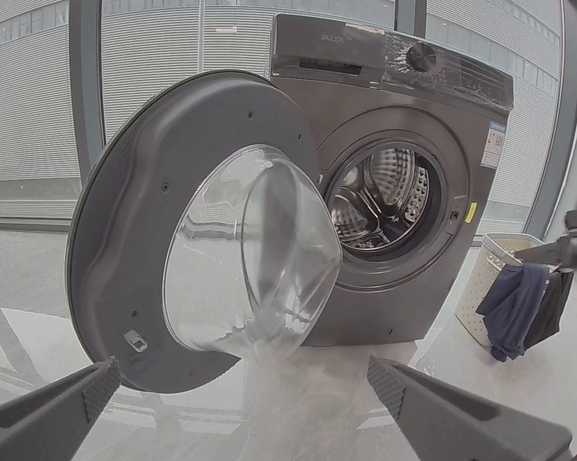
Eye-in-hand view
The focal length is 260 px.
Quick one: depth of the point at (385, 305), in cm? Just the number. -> 73.6
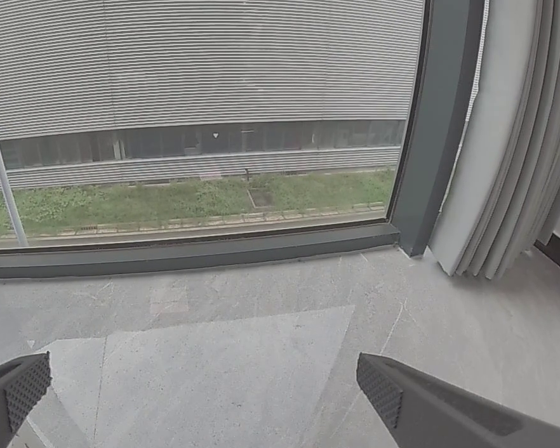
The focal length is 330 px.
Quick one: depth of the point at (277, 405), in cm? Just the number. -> 65.3
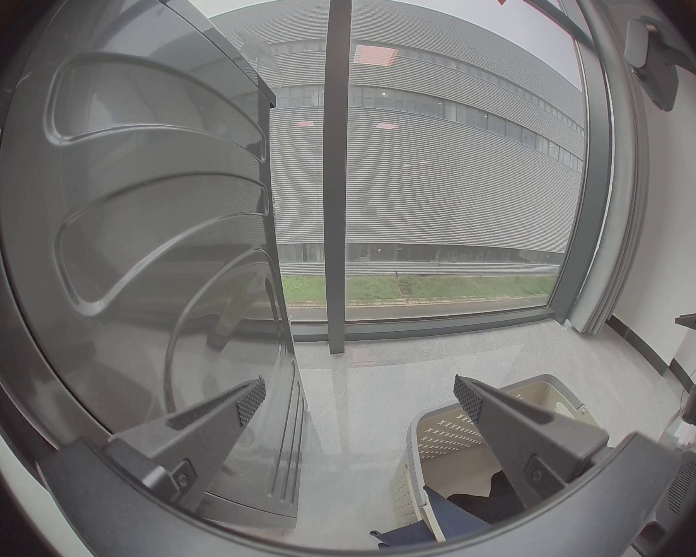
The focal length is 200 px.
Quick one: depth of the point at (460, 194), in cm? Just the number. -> 72.9
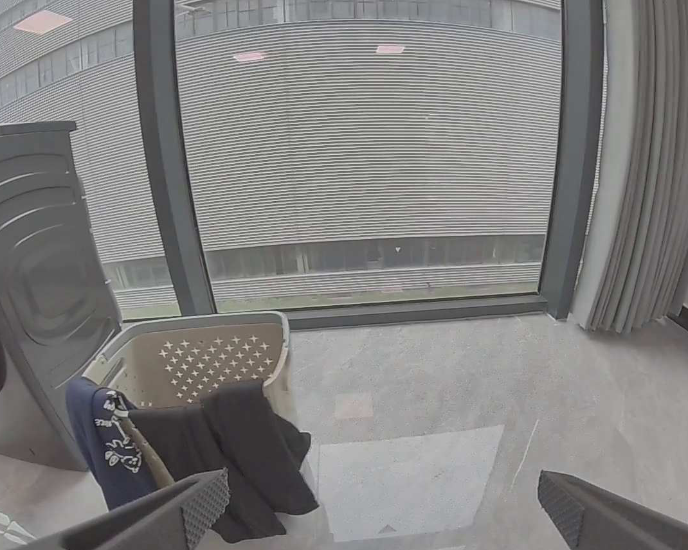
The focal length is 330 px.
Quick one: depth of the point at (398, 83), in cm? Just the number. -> 108.3
